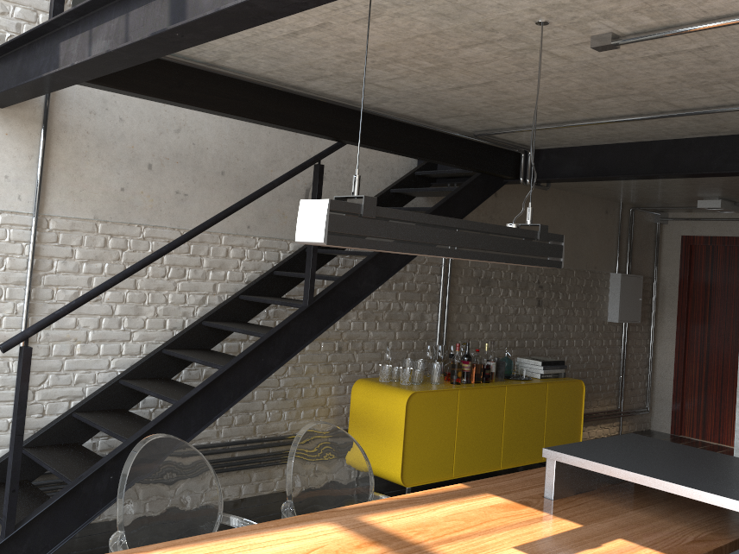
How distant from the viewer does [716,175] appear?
435 centimetres

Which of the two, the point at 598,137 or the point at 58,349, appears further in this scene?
the point at 598,137

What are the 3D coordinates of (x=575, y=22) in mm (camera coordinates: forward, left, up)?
(2609, -714, 880)

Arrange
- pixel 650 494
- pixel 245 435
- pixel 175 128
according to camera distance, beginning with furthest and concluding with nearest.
pixel 245 435, pixel 175 128, pixel 650 494

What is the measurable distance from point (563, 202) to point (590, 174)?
2.59m

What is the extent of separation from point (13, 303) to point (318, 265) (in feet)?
6.29

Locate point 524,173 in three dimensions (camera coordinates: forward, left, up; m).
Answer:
(5.28, -1.07, 0.72)

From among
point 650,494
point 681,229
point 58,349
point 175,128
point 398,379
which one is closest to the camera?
point 650,494

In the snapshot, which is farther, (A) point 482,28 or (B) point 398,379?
(B) point 398,379

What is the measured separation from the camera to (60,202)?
4.15 m

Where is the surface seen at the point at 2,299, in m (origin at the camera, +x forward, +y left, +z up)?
(3.99, 1.93, -0.12)

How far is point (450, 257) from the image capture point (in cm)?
228

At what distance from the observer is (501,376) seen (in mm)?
6079

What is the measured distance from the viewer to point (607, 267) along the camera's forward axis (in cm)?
806

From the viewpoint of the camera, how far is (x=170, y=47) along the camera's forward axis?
248 cm

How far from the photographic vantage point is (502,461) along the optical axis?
593 centimetres

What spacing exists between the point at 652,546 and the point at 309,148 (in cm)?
350

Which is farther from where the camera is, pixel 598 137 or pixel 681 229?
pixel 681 229

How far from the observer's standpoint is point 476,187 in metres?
5.14

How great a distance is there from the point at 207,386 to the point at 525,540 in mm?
1848

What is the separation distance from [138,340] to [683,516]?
3035mm

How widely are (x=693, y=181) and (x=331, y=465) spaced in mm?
4460

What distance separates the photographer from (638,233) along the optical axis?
8.47 meters
